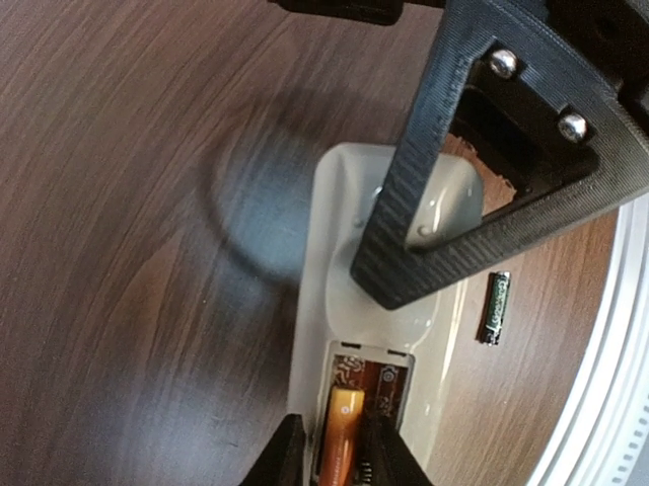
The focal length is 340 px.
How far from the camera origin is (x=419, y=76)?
200 millimetres

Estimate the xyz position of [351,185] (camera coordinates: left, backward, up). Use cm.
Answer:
(-0.5, -8.9, 1.8)

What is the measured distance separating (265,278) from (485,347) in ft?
0.430

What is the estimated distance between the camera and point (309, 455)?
0.093 m

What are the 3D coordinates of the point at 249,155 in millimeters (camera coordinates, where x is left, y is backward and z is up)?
(47, -183, 55)

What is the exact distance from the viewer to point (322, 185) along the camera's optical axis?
9.5cm

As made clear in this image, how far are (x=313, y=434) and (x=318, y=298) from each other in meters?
0.042

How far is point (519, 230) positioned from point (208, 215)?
6.08 inches

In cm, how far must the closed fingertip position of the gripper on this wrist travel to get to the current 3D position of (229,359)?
9.4

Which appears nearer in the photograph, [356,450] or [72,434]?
[356,450]

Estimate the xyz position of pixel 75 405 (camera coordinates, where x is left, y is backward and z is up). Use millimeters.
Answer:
(159, -154, -94)

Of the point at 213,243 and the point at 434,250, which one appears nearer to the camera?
the point at 434,250

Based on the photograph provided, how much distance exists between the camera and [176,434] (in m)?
0.160

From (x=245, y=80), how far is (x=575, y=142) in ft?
0.613

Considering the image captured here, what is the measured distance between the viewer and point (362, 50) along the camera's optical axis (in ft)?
0.652

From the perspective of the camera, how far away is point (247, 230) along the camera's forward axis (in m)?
0.177

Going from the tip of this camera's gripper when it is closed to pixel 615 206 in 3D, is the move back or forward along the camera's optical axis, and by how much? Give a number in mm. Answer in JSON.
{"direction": "back", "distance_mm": 35}

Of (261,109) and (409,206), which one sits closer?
(409,206)

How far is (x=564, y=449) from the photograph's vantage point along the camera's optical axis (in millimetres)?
177

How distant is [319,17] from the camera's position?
20.0 cm

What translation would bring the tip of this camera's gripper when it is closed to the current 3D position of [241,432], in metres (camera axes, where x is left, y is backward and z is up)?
(0.051, -0.070, -0.045)

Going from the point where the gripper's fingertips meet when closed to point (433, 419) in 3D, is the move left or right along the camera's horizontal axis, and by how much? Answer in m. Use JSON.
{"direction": "right", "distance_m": 0.028}

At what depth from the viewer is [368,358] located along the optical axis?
9.0cm

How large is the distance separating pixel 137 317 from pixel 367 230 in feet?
0.494

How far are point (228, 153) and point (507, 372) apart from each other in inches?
8.23
